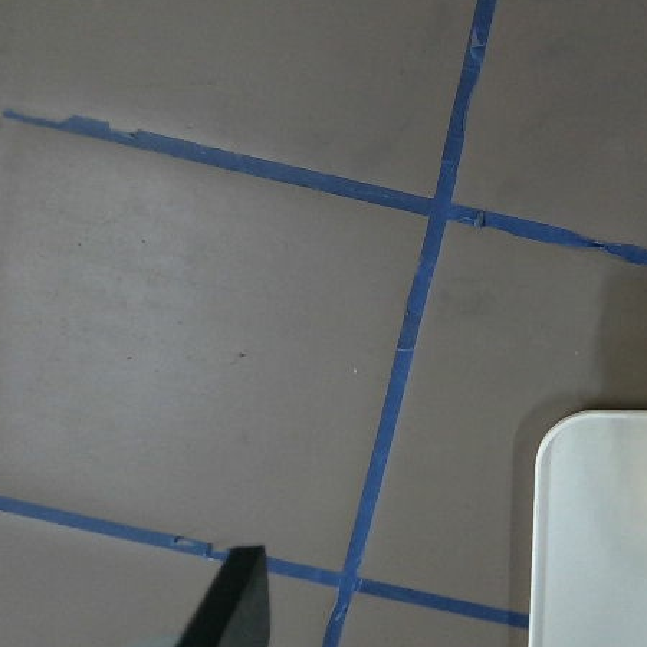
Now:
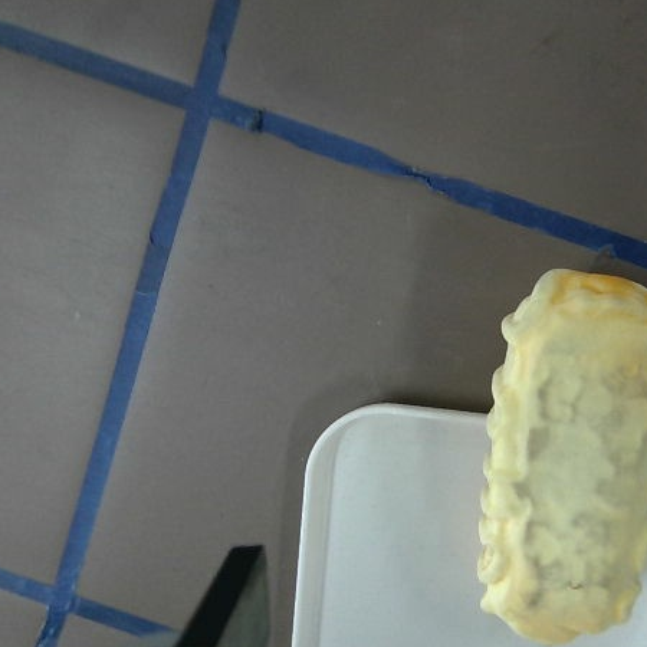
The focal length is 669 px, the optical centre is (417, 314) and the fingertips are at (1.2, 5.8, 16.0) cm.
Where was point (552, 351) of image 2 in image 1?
out of view
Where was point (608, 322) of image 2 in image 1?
out of view
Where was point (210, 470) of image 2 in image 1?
[457, 474]
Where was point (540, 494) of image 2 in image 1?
out of view
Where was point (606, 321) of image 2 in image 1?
out of view
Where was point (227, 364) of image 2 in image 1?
[466, 395]
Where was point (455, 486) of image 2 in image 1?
[639, 466]
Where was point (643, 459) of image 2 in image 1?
out of view
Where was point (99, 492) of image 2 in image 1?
[375, 498]
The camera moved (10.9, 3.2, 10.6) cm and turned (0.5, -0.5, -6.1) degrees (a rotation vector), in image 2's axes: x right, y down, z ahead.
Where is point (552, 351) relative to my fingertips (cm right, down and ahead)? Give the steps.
Same point in image 1: out of view, so can't triangulate
Depth by eye ≈ 22.7 cm
Right of the camera = (x - centre x) · depth / focal length = (552 - 417) · 22.7 / 669 = 4.6 cm
Down from the camera = (y - centre y) · depth / focal length = (351 - 314) · 22.7 / 669 = 1.3 cm
From the fingertips = (right, down, depth) - fingertips = (4.6, 1.3, 22.7) - (1.2, 5.8, 16.0) = (3.4, -4.5, 6.7) cm
Would closing now pinch that exact spot? no
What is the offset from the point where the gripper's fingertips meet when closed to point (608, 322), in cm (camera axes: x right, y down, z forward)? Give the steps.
Same point in image 1: out of view, so can't triangulate
Depth by eye ≈ 22.4 cm
Right of the camera = (x - centre x) · depth / focal length = (608 - 417) · 22.4 / 669 = 6.4 cm
Down from the camera = (y - centre y) · depth / focal length = (322 - 314) · 22.4 / 669 = 0.3 cm
From the fingertips = (right, down, depth) - fingertips = (6.4, 0.3, 22.4) - (1.2, 5.8, 16.0) = (5.2, -5.5, 6.4) cm
Would closing now pinch that exact spot? no
